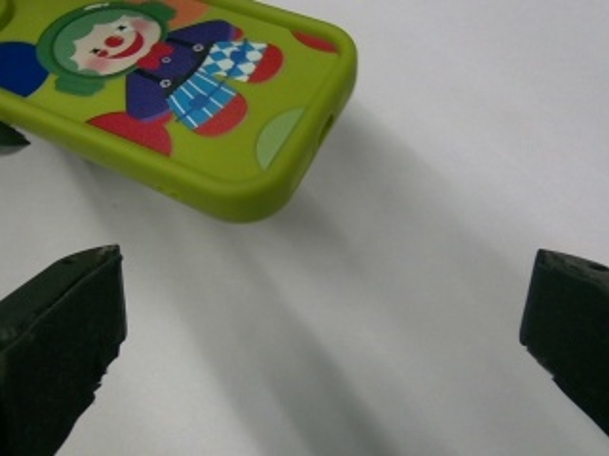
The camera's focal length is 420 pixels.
Which is at a greater distance from the camera, point (x=124, y=57) or point (x=332, y=318)? point (x=332, y=318)
How far is point (x=442, y=314) to point (x=124, y=57)? A rough figure will do. Say it as you would aloud. fourteen centimetres
For this image, determine the depth of point (x=257, y=225). A rough figure will do. Say it as you would aloud. eighteen centimetres
I need to know if point (x=10, y=107) is closer than 6 centimetres to the camera. Answer yes or no. no
Estimate depth: point (x=442, y=314). A rough figure will do. Say it as you would aloud. sixteen centimetres
Estimate how far from the lens point (x=139, y=122) is. A rough figure will do. Say it as you would aloud. eleven centimetres
